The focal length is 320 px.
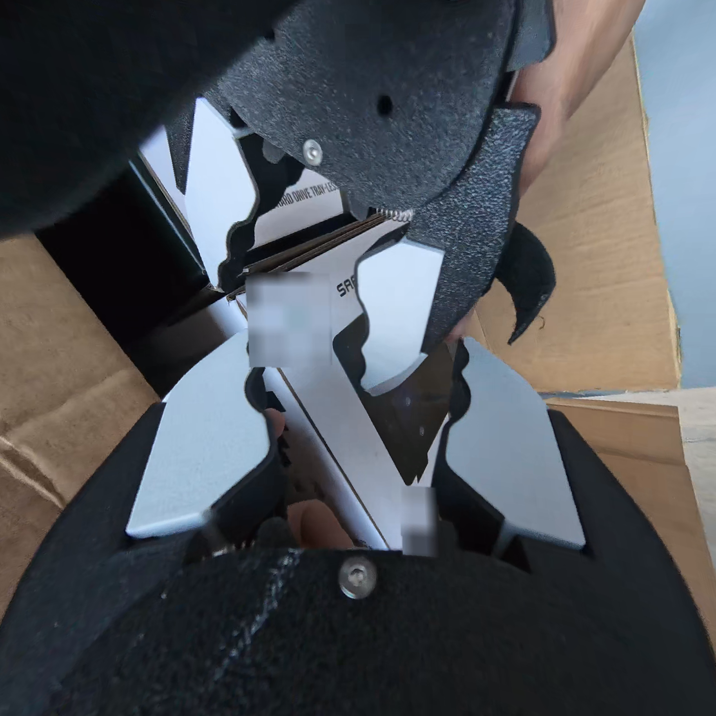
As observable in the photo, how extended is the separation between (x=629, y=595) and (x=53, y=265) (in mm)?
169

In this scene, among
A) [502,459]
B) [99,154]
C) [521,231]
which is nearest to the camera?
[99,154]

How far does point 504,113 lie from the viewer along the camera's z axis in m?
0.063

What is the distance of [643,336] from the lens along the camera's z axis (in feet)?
0.906

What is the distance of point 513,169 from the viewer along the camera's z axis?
0.225ft

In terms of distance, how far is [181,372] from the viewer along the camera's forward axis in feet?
0.832

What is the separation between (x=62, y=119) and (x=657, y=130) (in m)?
0.324

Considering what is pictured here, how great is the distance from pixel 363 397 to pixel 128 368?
0.507 ft

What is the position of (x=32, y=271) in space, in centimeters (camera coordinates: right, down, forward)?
(-10.2, -2.7, 10.0)

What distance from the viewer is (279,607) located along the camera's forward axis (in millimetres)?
45

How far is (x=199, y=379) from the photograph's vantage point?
9.5cm

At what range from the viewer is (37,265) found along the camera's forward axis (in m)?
0.101

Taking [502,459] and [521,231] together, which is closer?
[502,459]

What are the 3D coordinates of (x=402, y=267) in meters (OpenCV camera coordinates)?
(0.014, -0.027, 0.097)

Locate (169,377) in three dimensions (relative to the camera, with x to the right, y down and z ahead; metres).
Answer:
(-0.162, 0.018, 0.271)

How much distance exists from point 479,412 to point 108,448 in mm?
119

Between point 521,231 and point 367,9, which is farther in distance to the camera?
point 521,231

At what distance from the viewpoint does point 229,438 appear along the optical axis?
7.6cm

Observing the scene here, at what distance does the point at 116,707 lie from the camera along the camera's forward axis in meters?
0.037

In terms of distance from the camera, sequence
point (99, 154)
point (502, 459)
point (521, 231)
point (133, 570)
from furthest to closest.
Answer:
point (521, 231)
point (502, 459)
point (133, 570)
point (99, 154)

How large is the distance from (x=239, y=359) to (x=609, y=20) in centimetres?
13.3

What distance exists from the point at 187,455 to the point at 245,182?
0.284 feet
